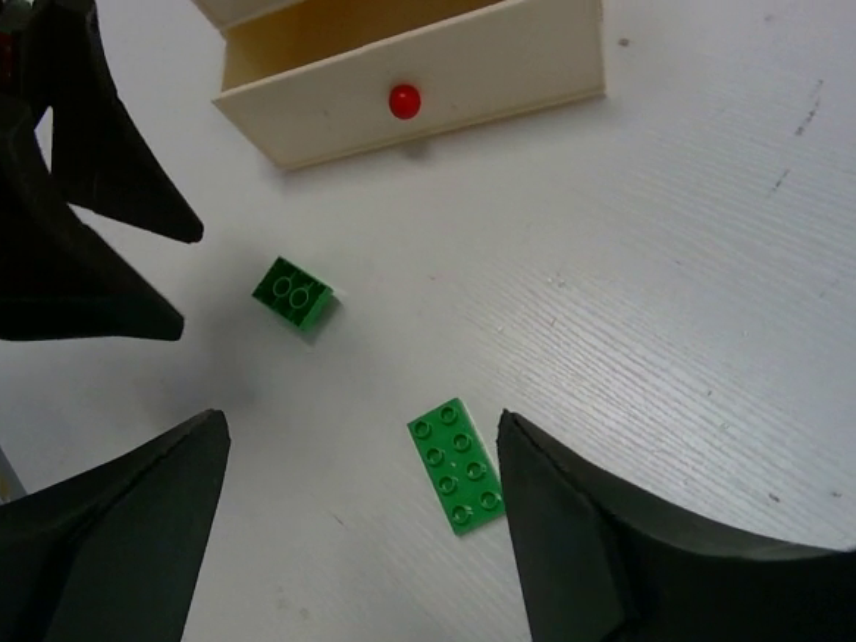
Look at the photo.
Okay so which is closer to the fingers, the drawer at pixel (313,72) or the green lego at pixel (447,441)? The green lego
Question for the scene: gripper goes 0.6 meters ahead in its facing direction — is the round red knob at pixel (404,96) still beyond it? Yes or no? No
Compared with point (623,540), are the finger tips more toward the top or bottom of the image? Top
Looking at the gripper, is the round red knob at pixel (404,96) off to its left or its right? Right
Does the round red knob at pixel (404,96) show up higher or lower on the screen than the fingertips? Higher
